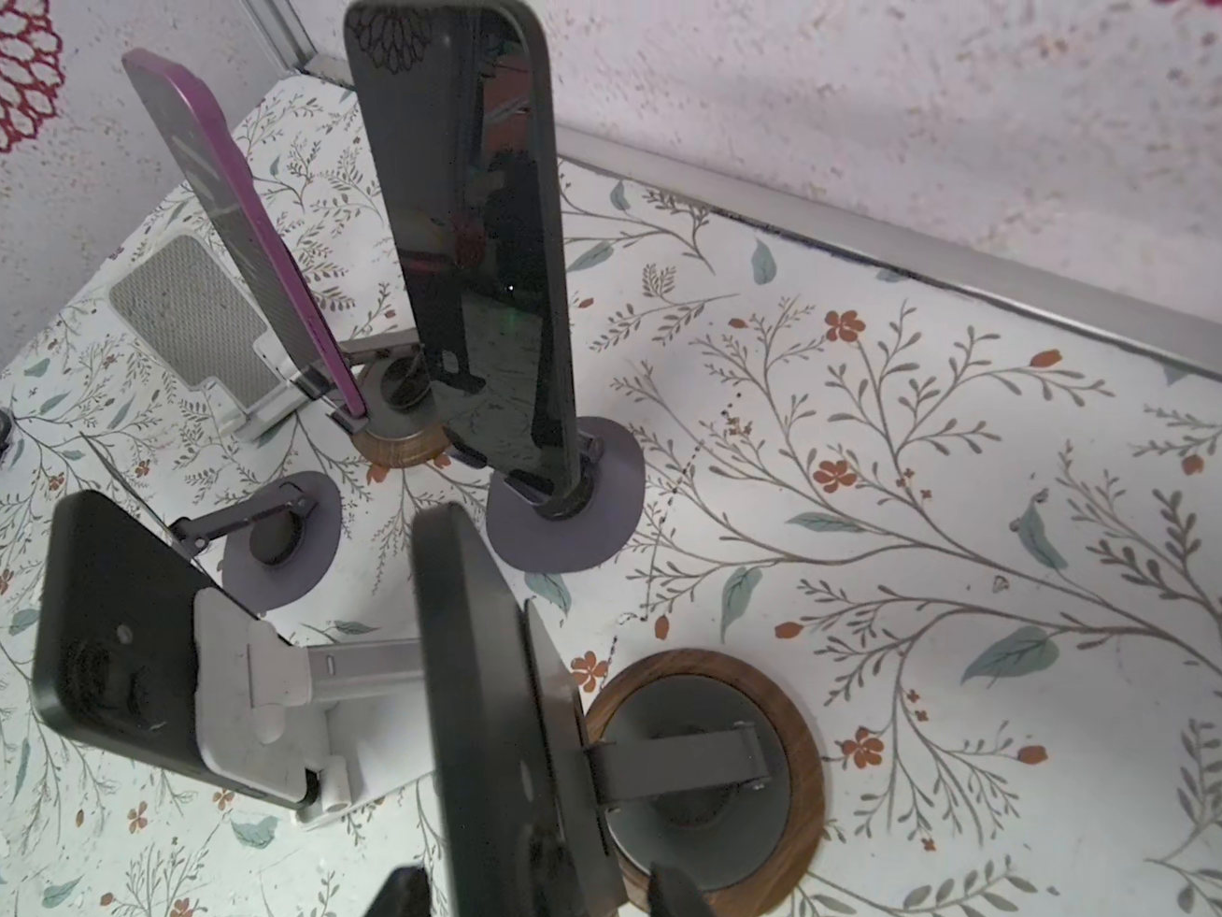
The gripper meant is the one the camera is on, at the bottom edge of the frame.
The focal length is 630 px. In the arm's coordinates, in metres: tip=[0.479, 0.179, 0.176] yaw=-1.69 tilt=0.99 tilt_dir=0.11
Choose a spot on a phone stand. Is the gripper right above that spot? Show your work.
Phone stand: at (715, 835)
Going straight down, the gripper lands at: (532, 902)
Offset right in the image ≈ 0.018 m
Offset up in the image ≈ 0.018 m
Image right, in the arm's axes = (cos(yaw), sin(yaw)) = (cos(-1.69), sin(-1.69)) = (-0.119, -0.993)
Image up, in the arm's axes = (-sin(yaw), cos(yaw)) = (0.993, -0.119)
Move = offset right × image right + offset up × image up = 0.018 × (-0.119, -0.993) + 0.018 × (0.993, -0.119) = (0.016, -0.020) m
New position = tip + move = (0.479, 0.179) + (0.016, -0.020) = (0.495, 0.159) m
Distance to move = √(0.016² + (-0.020)²) = 0.026 m
Lined up (within 0.02 m)? 0.026 ≥ 0.02, so no
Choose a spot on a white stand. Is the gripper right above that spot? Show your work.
White stand: at (278, 680)
Going straight down, the gripper lands at: (532, 902)
Offset right in the image ≈ -0.126 m
Offset up in the image ≈ 0.068 m
Image right, in the arm's axes = (cos(yaw), sin(yaw)) = (cos(-1.69), sin(-1.69)) = (-0.119, -0.993)
Image up, in the arm's axes = (-sin(yaw), cos(yaw)) = (0.993, -0.119)
Move = offset right × image right + offset up × image up = -0.126 × (-0.119, -0.993) + 0.068 × (0.993, -0.119) = (0.083, 0.117) m
New position = tip + move = (0.479, 0.179) + (0.083, 0.117) = (0.562, 0.296) m
Distance to move = √(0.083² + 0.117²) = 0.143 m
Lined up (within 0.02 m)? 0.143 ≥ 0.02, so no
